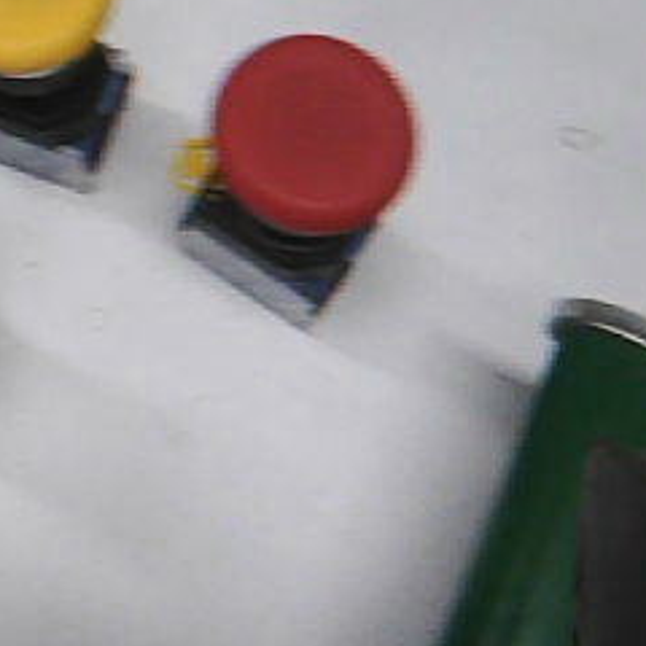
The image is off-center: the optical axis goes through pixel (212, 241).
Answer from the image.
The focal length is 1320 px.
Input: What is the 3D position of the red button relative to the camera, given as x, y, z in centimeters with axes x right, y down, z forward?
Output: (1.8, -2.2, 24.0)
